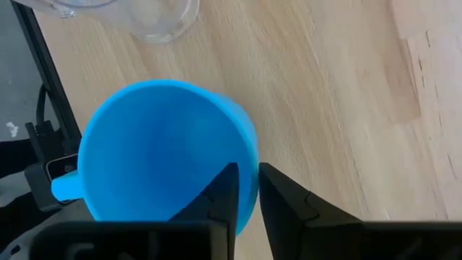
(1) Is the cup at <169, 130> right of the gripper or left of it?
Solution: The side of the gripper that the cup at <169, 130> is on is the left.
(2) how far is the handle at <66, 184> off the gripper centerline, left or right? Give it in millimetres.
Solution: Compared with the fingertips, the handle at <66, 184> sits off to the side by 100 millimetres to the left.
(3) Say whether I should move up or down, in my camera's view, to point at the handle at <66, 184>.
Solution: Seen from the hand camera, aiming at the handle at <66, 184> calls for a shift down.
